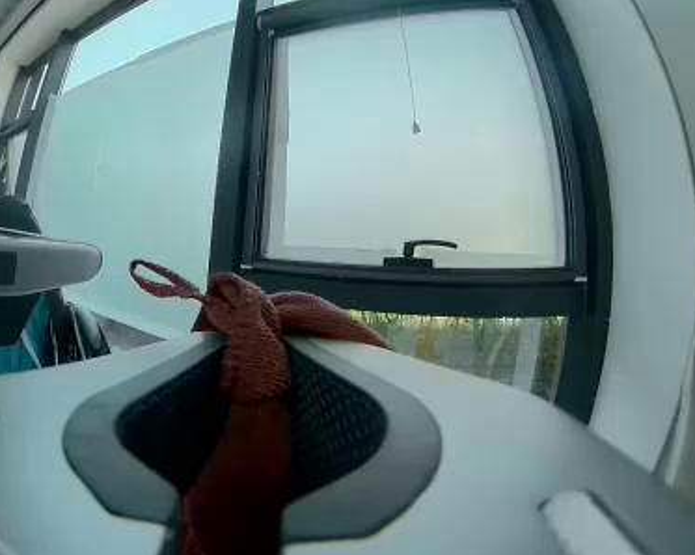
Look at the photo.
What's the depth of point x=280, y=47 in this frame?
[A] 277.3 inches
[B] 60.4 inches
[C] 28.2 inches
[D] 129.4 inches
C

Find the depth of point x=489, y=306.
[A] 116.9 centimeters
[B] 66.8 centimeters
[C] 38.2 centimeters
B

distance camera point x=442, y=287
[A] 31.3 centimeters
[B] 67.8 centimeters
B

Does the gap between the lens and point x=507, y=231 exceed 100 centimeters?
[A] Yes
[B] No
B

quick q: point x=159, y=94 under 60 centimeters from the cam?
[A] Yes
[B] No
B

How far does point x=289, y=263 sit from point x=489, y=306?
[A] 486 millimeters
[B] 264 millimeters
A

